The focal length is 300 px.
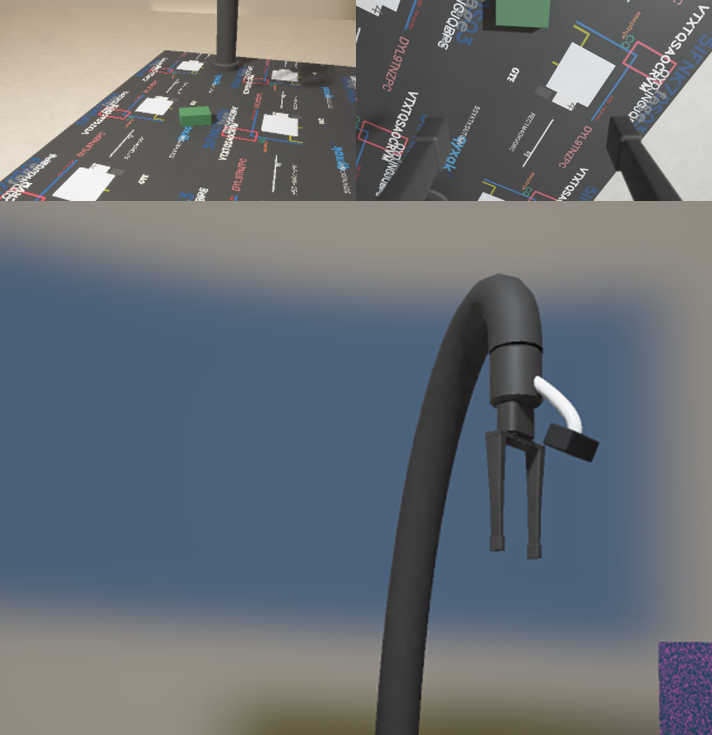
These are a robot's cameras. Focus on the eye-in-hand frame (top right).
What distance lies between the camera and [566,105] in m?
0.429

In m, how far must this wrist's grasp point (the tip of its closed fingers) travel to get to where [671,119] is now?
1.211

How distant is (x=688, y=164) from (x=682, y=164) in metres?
0.028

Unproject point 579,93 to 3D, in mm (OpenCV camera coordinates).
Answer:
(65, -10, 421)

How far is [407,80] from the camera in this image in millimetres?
408

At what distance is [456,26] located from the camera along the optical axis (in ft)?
1.245

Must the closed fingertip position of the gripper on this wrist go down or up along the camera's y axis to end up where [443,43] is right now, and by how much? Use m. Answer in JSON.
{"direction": "up", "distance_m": 0.087}

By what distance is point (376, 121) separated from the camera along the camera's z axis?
1.422 ft

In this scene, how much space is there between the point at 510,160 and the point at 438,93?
0.499ft

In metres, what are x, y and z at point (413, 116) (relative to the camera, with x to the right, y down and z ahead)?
(-0.175, 0.024, 0.431)

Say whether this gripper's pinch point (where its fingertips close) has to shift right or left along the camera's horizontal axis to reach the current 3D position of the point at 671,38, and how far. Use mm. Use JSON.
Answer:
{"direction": "right", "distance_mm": 184}

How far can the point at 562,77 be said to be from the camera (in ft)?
1.348

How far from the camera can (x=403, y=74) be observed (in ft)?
1.327

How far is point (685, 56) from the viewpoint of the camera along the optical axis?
402 mm

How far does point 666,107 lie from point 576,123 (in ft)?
0.435

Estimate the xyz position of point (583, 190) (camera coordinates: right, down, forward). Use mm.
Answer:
(82, 149, 493)

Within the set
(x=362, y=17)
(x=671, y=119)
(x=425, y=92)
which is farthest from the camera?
(x=671, y=119)

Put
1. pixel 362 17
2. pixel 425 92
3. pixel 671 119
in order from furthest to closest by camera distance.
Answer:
pixel 671 119
pixel 425 92
pixel 362 17

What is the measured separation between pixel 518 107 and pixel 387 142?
20.7cm

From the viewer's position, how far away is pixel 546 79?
41.1cm

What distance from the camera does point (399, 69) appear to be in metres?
0.402

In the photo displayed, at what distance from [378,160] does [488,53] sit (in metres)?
0.249

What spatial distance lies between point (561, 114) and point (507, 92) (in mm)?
86

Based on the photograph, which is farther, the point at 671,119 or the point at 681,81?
the point at 671,119

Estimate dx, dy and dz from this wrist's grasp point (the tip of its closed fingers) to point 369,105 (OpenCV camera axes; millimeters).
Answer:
(-233, -5, 310)

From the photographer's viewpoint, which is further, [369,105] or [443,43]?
[369,105]
